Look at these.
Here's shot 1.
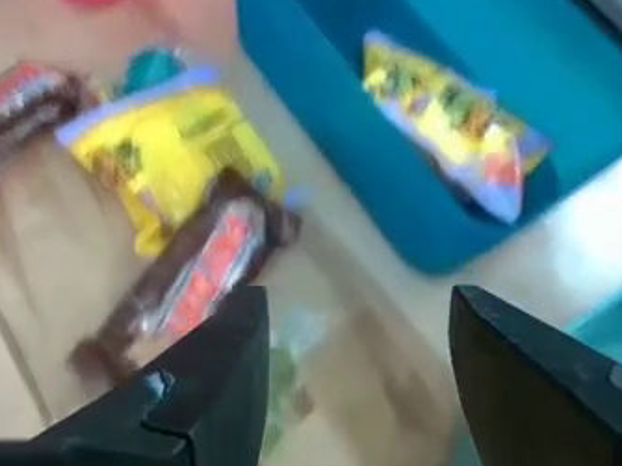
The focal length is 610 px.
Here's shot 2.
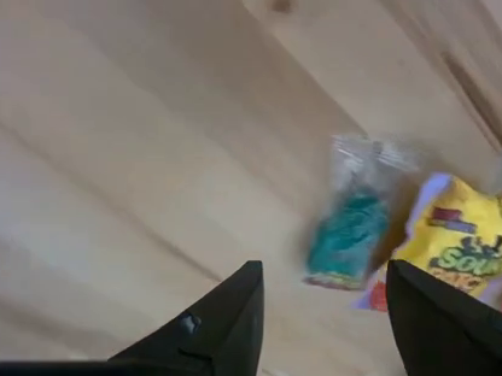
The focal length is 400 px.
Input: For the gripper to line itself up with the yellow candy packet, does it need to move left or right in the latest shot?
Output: right
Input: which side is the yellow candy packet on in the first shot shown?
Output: left
